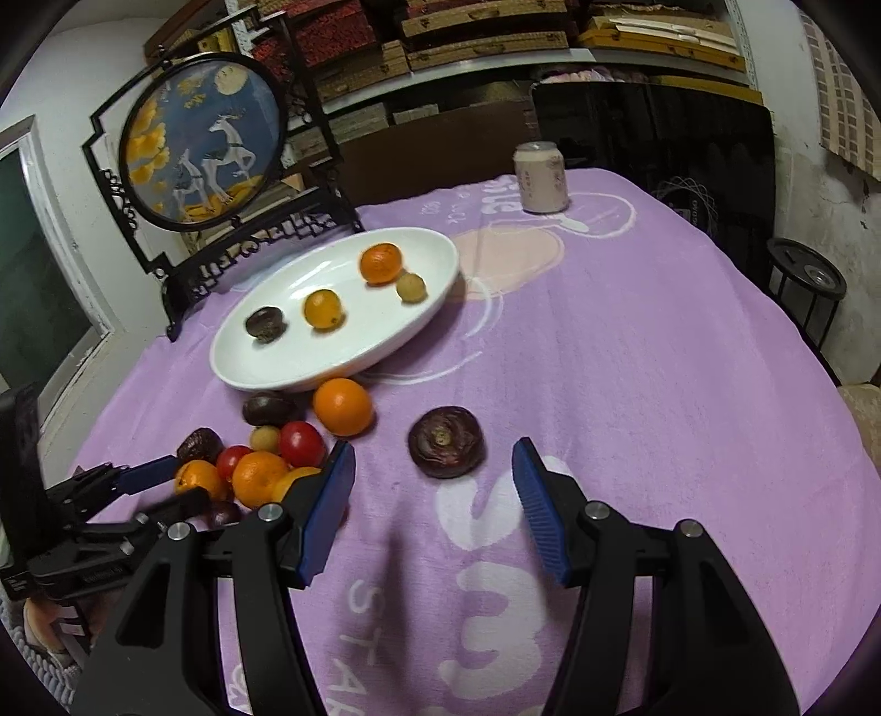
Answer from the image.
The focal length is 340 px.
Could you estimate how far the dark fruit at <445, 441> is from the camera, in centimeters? Around 16.6 centimeters
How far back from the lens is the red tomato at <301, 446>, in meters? Around 0.184 meters
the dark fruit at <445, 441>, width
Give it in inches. Around 1.5 inches
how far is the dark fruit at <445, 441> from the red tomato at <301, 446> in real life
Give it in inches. Around 3.4 inches
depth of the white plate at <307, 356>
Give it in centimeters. Around 27.6 centimeters
